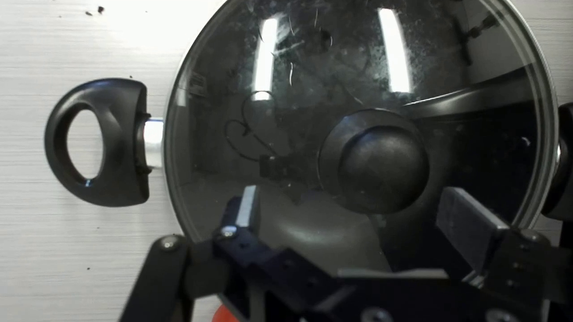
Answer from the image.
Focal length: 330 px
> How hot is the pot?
Can't tell from a photo
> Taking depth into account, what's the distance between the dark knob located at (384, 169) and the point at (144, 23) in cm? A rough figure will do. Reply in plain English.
The segment joining the dark knob located at (384, 169) and the point at (144, 23) has a length of 25 centimetres.
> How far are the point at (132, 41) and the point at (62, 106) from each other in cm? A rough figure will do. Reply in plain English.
distance from the point at (132, 41) to the point at (62, 106) is roughly 13 centimetres
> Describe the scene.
A round pot with a glass lid and black handles sits on a pale, streaked surface, seen from above. A dark robot gripper reaches in from the bottom edge, and overhead lights reflect in the lid. A bit of something red shows at the bottom.
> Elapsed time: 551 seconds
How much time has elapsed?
The elapsed time is 551 seconds.
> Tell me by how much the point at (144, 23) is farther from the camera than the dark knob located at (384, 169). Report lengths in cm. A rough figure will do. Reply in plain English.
Relative to the camera, the point at (144, 23) is deeper than the dark knob located at (384, 169) by 12 centimetres.
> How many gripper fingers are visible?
Two gripper fingers
